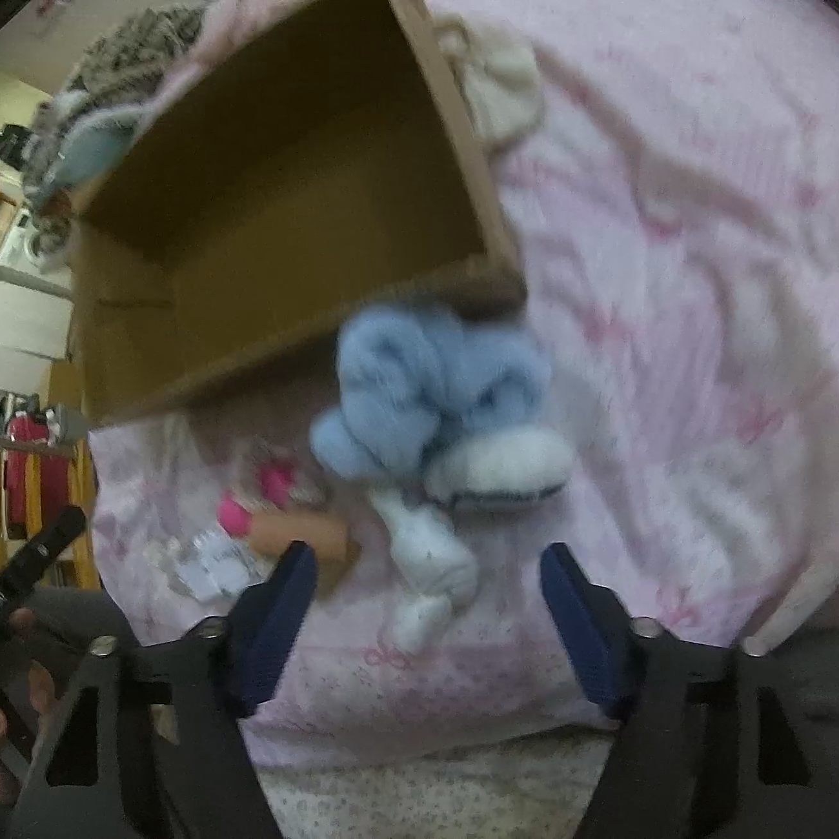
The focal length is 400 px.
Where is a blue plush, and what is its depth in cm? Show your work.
Pixel: (423, 380)
Edge pixels: (338, 379), (511, 425)
Apparent size = √((511 - 338)² + (425 - 379)²) = 179 px
Actual size ≈ 6.1 cm
Depth = focal length × actual size / apparent size = 400 × 6.1 / 179 = 13.6 cm
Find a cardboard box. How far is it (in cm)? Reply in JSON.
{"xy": [319, 179], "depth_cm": 21.5}
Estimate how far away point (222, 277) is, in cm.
25.8
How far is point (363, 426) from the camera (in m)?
0.14
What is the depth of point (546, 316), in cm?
17.9
